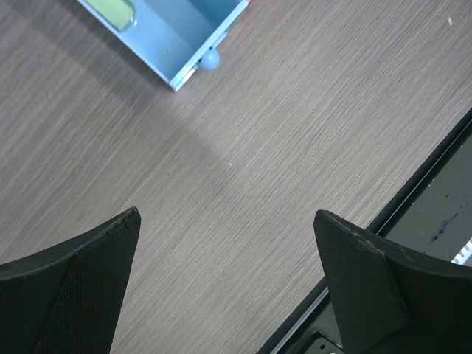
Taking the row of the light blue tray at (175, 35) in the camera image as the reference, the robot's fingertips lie below it.
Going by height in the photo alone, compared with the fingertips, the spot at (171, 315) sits lower.
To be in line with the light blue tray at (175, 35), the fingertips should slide 4.8 cm to the left.
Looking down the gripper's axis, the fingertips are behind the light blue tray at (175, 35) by 17.3 cm.
